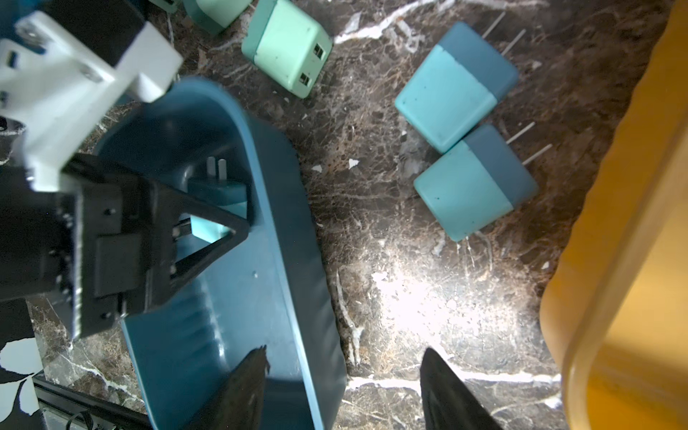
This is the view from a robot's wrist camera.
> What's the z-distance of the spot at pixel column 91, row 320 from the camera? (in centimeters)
It's about 11.0 cm away.
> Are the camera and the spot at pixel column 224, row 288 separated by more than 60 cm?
No.
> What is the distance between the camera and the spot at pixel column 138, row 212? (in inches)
Close to 5.0 in.
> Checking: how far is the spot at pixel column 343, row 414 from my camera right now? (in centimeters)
Depth: 20.4 cm.
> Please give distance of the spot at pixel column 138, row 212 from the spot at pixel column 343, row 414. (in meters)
Straight line: 0.206 m.
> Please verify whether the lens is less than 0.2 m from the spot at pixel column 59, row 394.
No.
